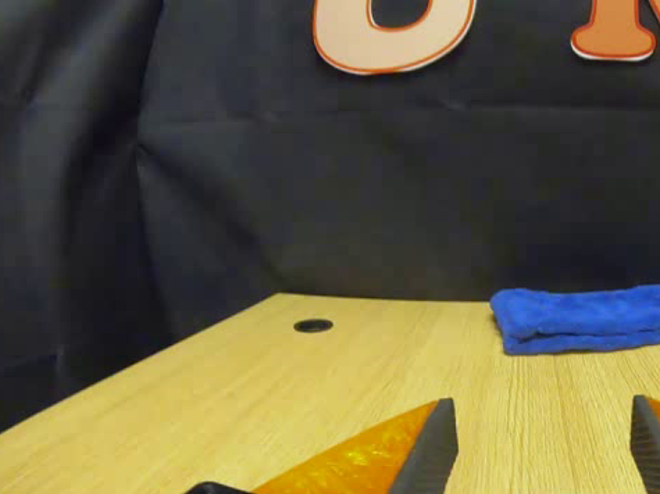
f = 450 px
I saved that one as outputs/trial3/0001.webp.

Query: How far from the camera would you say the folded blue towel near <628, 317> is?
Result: 0.439 metres.
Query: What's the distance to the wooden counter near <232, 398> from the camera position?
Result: 0.437 metres.
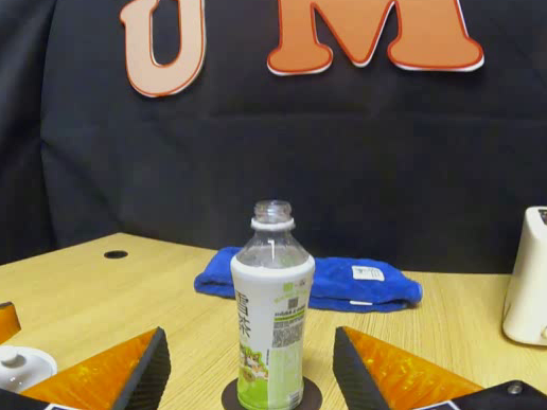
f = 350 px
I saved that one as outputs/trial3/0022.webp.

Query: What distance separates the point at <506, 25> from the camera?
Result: 0.437 metres.
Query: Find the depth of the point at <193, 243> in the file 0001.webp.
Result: 0.819 metres.
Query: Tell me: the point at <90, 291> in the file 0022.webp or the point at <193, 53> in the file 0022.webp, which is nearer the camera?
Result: The point at <90, 291> in the file 0022.webp.
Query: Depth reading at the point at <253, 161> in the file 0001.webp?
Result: 0.791 metres.
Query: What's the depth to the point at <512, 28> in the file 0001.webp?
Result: 0.534 metres.
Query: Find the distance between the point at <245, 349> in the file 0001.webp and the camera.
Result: 0.573 metres.
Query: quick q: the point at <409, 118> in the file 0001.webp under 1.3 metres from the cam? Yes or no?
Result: Yes.
